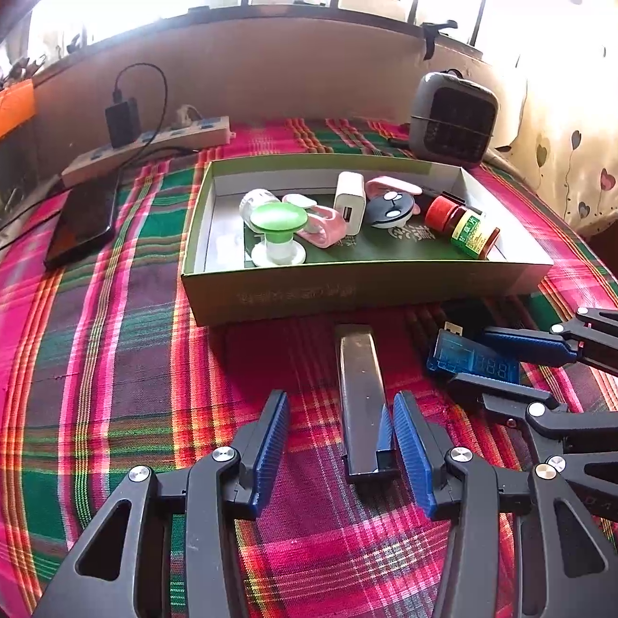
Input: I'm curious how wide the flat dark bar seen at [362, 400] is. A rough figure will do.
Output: Close to 2 cm.
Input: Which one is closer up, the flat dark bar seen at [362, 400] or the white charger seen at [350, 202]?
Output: The flat dark bar is the nearer one.
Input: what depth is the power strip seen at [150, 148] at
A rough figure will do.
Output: 27 cm, roughly.
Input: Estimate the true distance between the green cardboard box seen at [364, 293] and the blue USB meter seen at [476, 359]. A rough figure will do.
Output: roughly 7 cm
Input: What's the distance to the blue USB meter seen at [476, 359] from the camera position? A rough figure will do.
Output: 14 cm or so.
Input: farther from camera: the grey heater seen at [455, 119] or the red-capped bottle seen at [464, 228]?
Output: I'd go with the grey heater.
